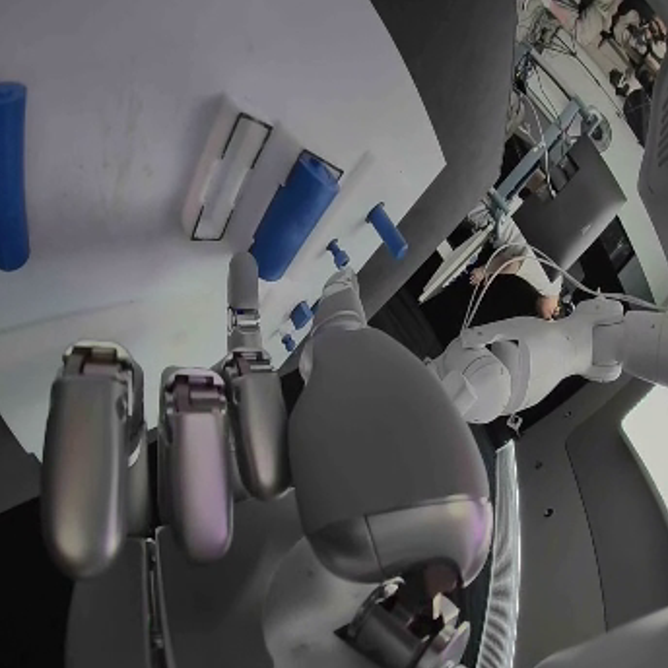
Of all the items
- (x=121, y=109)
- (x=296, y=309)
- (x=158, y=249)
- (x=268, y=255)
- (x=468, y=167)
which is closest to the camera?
(x=121, y=109)

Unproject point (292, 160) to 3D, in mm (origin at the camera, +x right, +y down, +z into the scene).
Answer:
(-18, -66, 111)

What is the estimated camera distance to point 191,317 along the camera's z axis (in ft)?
0.57

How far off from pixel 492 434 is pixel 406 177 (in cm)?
280.3

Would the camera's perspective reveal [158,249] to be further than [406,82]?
No

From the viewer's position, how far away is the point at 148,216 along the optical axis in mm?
93

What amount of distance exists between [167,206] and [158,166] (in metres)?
0.02

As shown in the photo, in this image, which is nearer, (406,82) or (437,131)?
(406,82)

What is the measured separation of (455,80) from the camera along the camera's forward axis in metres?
0.17

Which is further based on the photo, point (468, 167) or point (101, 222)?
point (468, 167)

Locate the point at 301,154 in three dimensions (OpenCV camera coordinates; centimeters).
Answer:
(-1.3, -6.7, 11.0)

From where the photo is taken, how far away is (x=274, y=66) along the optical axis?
0.09 meters

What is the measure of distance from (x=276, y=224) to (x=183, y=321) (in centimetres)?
10.0

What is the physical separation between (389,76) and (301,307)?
201mm

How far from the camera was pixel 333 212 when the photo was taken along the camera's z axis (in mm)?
196

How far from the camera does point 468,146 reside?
30.0 cm

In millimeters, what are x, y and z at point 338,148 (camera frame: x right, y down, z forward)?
(6, -94, 151)

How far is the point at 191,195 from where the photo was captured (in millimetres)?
102

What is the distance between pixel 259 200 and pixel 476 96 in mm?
258

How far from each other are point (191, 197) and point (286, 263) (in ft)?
0.20

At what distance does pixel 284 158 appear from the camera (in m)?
0.11

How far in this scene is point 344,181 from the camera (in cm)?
17.9

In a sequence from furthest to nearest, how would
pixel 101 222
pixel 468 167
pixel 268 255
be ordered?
pixel 468 167 → pixel 268 255 → pixel 101 222
